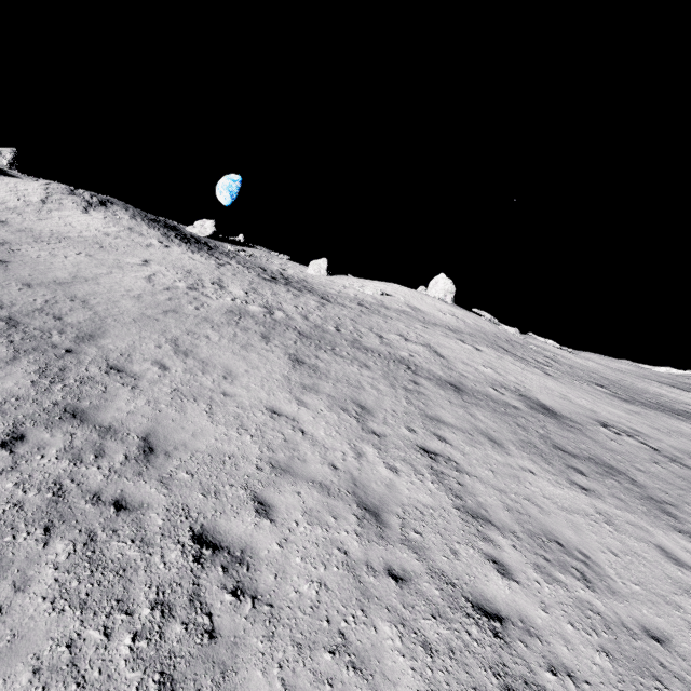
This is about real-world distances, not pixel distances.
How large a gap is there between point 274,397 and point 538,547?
22.3ft

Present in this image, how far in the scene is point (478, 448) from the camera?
32.3 ft

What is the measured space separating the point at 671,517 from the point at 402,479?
7.29 meters

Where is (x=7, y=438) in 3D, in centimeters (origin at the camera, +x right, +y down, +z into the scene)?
(-544, 150, 555)

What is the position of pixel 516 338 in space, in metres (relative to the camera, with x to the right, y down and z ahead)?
(16.79, -0.69, 33.91)

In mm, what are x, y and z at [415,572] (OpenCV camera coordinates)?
(1065, 3477, 5285)

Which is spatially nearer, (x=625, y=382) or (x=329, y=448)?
(x=329, y=448)

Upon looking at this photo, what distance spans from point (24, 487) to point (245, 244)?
160 ft

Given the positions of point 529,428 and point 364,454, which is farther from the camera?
point 529,428

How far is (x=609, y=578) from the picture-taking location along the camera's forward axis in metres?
6.25

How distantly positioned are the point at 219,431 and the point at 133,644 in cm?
415

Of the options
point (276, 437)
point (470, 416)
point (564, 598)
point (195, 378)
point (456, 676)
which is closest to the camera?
point (456, 676)

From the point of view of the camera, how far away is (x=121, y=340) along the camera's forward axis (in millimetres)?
10328

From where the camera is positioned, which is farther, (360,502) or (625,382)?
(625,382)

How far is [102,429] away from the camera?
646 centimetres

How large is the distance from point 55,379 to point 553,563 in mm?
10647

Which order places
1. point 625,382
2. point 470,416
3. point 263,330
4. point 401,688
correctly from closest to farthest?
point 401,688
point 470,416
point 263,330
point 625,382

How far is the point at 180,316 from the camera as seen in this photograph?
1396 centimetres

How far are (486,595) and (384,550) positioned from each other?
1615 millimetres

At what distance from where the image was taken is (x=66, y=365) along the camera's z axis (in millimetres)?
8172

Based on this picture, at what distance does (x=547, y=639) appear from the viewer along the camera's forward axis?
15.7 ft

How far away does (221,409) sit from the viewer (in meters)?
8.25

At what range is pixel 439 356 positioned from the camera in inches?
747
